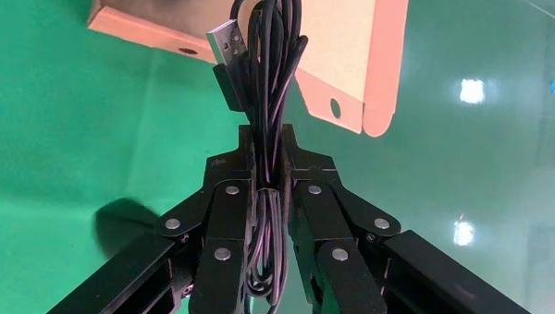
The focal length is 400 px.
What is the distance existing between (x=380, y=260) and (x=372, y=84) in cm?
44.4

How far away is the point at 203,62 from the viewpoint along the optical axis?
15.28 inches

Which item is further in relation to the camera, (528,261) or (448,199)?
(528,261)

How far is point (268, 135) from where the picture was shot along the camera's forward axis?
0.462ft

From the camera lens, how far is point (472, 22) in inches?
25.72

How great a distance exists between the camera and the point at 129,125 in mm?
350

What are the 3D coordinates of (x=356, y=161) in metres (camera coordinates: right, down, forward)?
(0.098, 0.005, 0.518)

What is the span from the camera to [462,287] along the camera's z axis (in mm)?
86

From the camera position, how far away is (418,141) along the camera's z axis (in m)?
0.587

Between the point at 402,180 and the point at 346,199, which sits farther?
the point at 402,180

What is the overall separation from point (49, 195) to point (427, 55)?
20.41 inches

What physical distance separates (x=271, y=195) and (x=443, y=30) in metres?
0.566

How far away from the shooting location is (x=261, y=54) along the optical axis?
13.4 cm

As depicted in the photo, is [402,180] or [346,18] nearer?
[346,18]

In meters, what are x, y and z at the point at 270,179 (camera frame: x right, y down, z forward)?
(-0.003, 0.008, 0.144)

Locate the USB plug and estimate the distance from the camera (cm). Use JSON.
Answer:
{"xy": [225, 45], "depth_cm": 13.7}

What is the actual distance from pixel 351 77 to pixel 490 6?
35.7 centimetres

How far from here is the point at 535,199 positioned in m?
0.794
